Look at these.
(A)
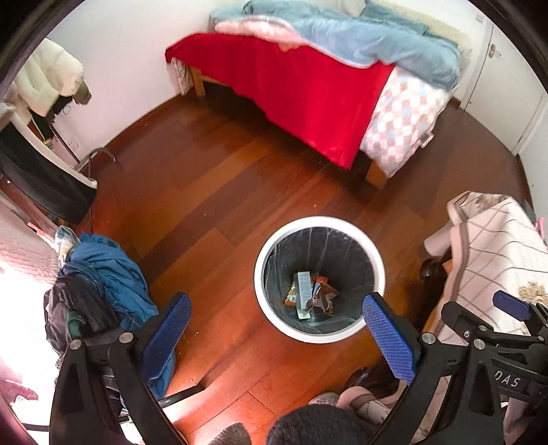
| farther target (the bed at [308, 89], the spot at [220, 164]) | the spot at [220, 164] |
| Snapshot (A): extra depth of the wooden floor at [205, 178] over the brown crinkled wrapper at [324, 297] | 30.7 centimeters |
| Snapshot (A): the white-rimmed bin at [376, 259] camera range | 38.0 centimeters |
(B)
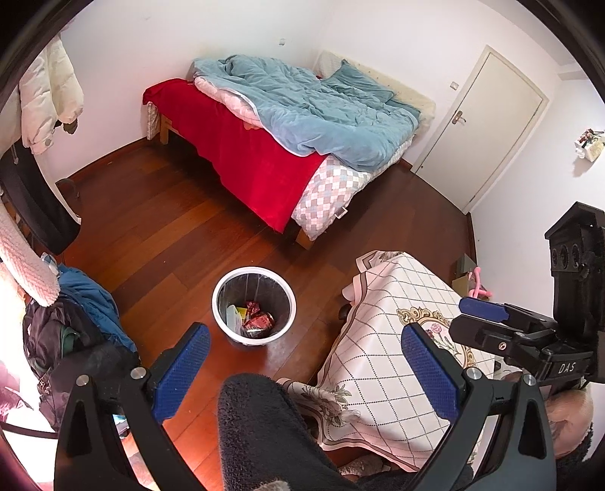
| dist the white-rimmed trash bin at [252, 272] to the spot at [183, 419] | 59.3 centimeters |
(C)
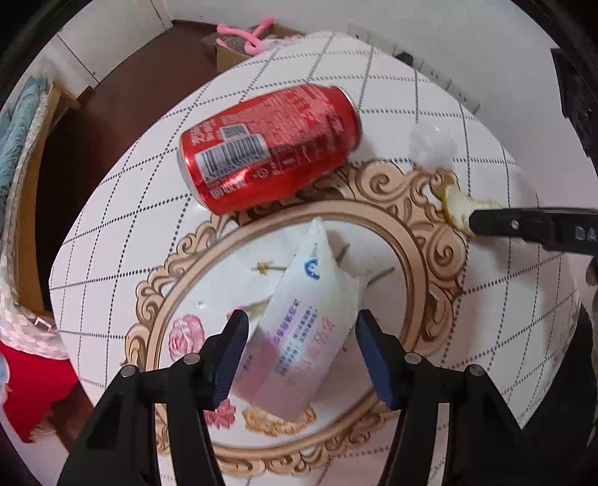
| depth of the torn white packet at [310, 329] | 11.1 centimeters |
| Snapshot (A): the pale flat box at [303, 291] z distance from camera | 55.2 centimeters |
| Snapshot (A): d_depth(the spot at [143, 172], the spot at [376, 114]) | 39.9 centimeters |
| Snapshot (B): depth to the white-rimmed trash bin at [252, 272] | 72.3 centimeters |
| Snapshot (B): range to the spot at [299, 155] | 85.8 centimeters |
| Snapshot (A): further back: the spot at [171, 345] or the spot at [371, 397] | the spot at [371, 397] |
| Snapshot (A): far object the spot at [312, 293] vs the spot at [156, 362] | the spot at [312, 293] |
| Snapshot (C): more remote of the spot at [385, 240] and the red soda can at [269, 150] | the spot at [385, 240] |
